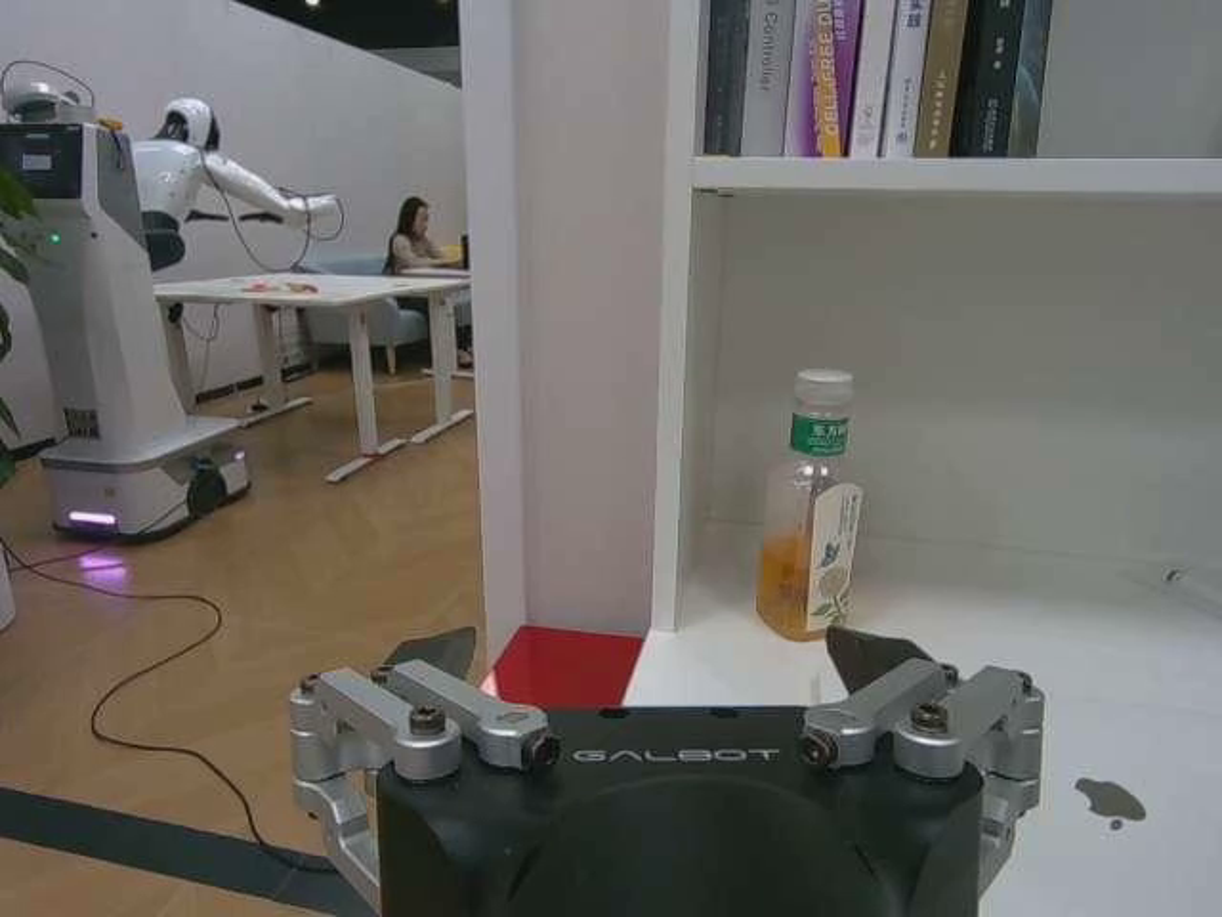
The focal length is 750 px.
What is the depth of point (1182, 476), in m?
0.682
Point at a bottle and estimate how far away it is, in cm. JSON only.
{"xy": [812, 505], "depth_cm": 53.5}
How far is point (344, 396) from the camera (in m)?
4.359
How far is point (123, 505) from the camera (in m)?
2.371
